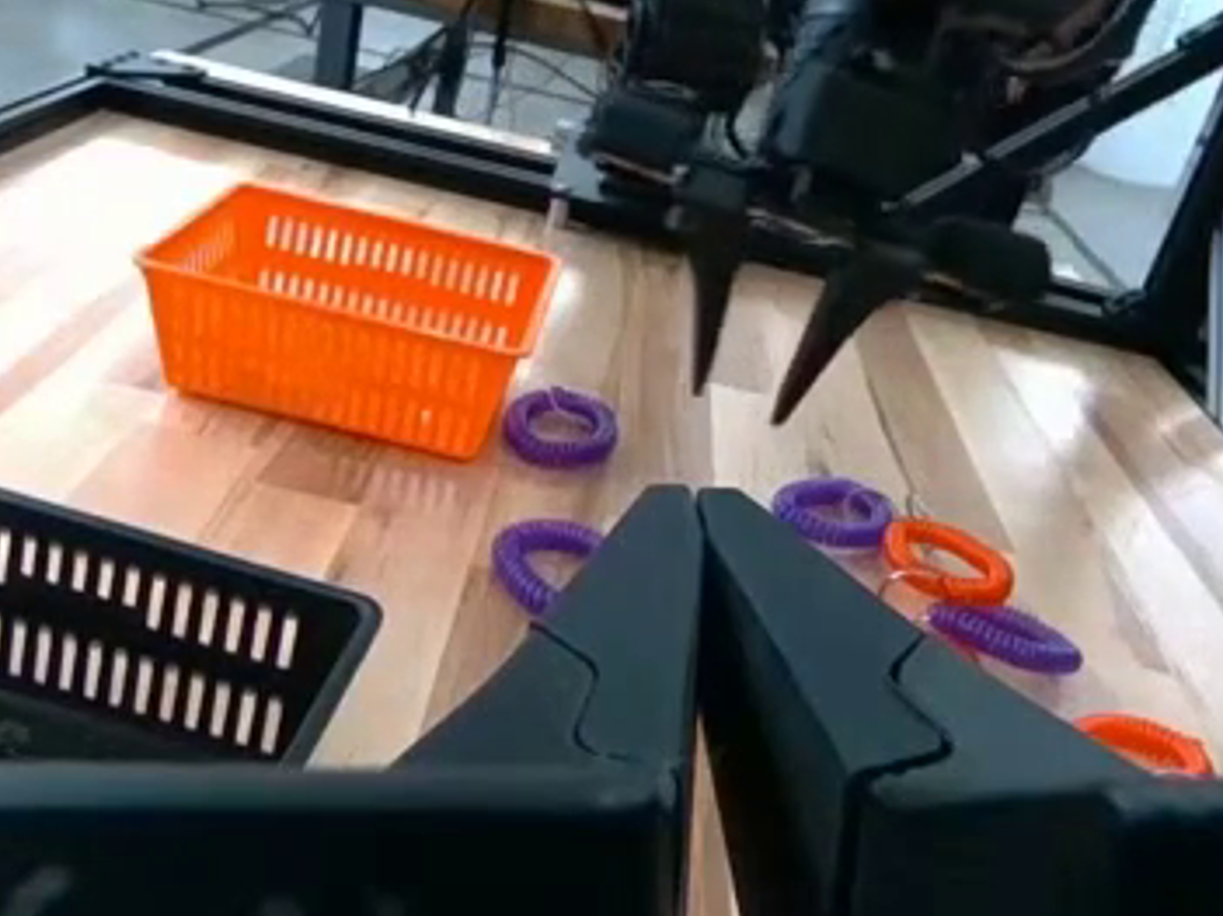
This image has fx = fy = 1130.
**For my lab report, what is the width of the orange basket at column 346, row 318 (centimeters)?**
Just about 14 centimeters.

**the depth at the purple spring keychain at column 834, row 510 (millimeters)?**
Looks like 481 millimeters.

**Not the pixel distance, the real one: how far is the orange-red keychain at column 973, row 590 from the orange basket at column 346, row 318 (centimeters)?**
Estimated: 25 centimeters.

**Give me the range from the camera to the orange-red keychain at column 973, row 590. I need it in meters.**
I'd estimate 0.41 meters.

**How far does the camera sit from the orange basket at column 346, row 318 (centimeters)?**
The depth is 42 centimeters.

